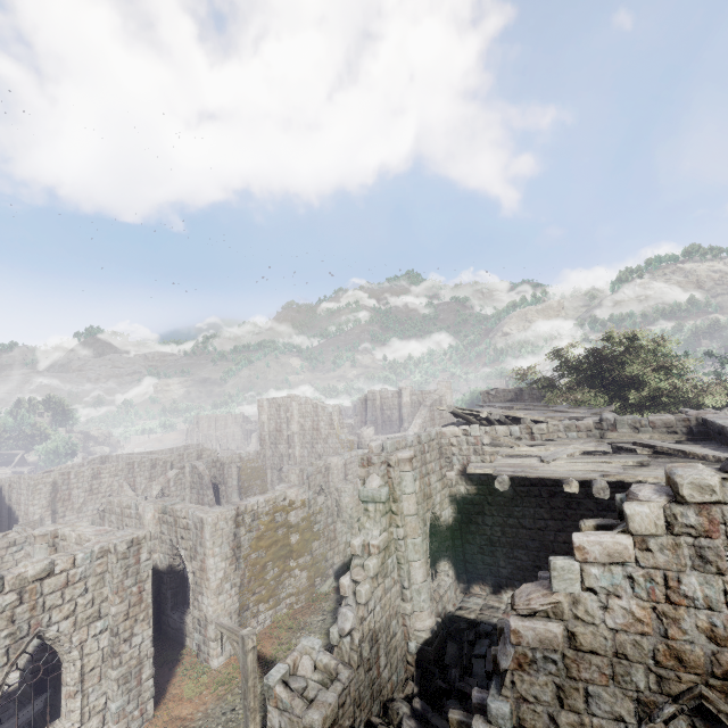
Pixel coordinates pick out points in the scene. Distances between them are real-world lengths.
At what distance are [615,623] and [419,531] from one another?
6713 mm

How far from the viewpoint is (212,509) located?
659 inches

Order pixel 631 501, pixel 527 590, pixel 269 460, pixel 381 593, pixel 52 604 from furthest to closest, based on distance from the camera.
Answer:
pixel 269 460, pixel 52 604, pixel 381 593, pixel 527 590, pixel 631 501

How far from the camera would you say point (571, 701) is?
527cm

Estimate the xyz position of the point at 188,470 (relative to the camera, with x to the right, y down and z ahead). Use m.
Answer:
(-16.76, 10.14, 34.72)

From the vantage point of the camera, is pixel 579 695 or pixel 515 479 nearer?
pixel 579 695

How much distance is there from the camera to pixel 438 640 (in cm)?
1101

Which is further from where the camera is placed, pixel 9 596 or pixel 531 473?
pixel 9 596

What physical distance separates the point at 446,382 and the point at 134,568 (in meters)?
33.2

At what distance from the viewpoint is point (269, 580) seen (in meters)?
17.9

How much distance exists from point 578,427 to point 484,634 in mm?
7932

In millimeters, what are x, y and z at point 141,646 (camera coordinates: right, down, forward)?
(-7794, 9907, 12758)

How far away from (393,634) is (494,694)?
529 centimetres

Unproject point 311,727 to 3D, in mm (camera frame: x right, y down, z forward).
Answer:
(-1018, 6997, 7008)

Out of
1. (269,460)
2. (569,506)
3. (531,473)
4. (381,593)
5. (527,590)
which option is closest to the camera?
(527,590)

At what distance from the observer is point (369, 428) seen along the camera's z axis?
35.8m

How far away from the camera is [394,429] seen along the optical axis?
44.5 m

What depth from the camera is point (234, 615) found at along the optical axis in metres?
16.0

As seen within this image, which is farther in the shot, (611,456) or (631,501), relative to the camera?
(611,456)

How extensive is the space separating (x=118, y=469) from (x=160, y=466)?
3.74 metres

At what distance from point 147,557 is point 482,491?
43.6 ft

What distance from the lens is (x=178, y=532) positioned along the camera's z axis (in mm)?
17516

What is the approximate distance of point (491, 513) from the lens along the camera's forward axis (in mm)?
15320
